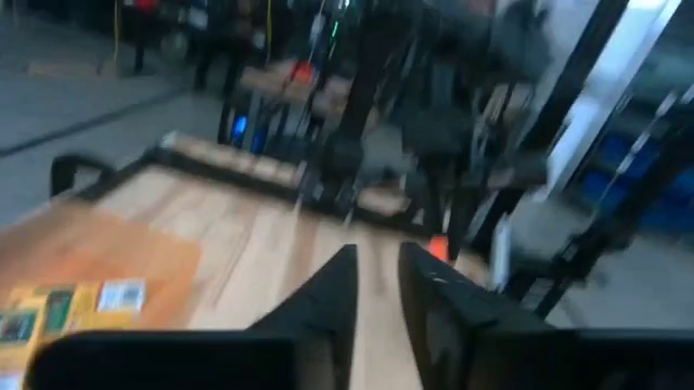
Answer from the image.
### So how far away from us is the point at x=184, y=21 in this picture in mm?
roughly 3796 mm

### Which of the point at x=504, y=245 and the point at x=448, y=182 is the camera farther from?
the point at x=504, y=245

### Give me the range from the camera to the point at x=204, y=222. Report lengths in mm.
roughly 592 mm

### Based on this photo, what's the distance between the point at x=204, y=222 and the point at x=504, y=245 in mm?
roughly 583 mm

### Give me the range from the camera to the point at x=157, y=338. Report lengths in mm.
roughly 34 mm

